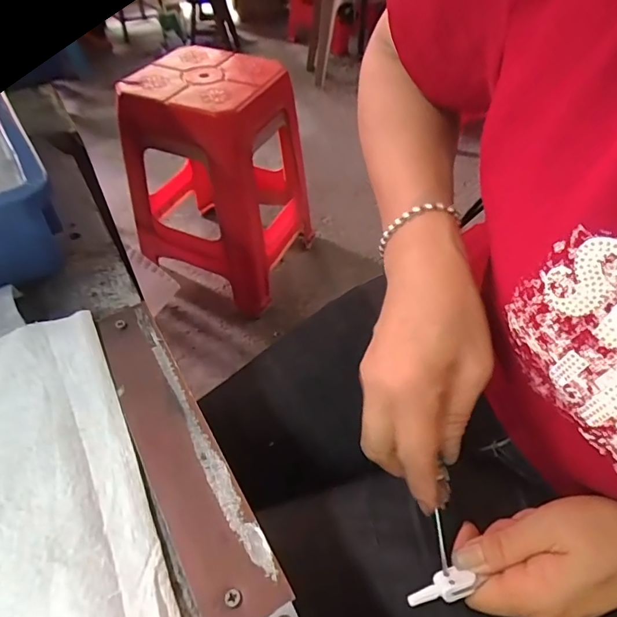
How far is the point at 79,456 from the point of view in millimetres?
241

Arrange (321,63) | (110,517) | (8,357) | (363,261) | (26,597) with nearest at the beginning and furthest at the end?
(26,597)
(110,517)
(8,357)
(363,261)
(321,63)

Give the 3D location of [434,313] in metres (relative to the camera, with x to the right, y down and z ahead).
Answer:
(0.068, 0.003, 0.245)

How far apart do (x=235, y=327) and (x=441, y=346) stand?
0.957 meters

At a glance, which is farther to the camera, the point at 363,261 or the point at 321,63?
the point at 321,63

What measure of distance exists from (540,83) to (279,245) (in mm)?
972

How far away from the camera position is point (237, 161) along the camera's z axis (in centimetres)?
113.8

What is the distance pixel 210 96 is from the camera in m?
0.902

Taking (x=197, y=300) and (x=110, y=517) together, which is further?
(x=197, y=300)

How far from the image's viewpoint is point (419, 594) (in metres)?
0.265

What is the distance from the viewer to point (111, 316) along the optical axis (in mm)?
307

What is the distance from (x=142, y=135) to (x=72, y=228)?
74.4 centimetres

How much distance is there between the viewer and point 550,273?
216mm

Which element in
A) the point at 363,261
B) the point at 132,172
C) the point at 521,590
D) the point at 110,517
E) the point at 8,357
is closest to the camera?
the point at 110,517

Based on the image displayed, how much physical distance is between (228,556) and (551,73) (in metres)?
0.262

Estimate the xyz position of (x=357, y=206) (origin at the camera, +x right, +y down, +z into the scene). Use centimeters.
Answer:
(15.7, -32.6, 146.0)

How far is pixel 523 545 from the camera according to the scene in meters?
0.258

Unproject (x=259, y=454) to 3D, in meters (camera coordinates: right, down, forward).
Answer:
(-0.039, 0.114, 0.358)

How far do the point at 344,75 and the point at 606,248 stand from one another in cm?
235.2

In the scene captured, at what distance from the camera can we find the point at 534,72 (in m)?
0.211

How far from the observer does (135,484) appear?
0.757ft

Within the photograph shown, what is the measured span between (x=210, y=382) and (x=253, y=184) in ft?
1.650

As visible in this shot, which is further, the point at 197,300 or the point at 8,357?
the point at 197,300
